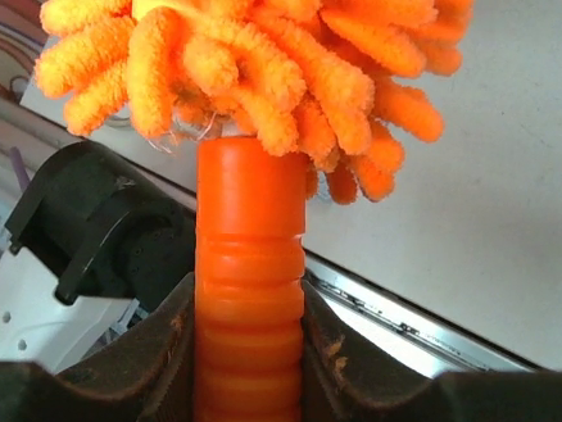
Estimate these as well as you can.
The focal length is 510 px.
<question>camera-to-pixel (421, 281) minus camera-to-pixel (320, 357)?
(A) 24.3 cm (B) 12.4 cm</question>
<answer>(A) 24.3 cm</answer>
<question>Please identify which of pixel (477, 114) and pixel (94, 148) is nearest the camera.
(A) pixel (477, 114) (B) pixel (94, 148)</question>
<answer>(B) pixel (94, 148)</answer>
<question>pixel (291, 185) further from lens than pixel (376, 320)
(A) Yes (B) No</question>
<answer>(B) No</answer>
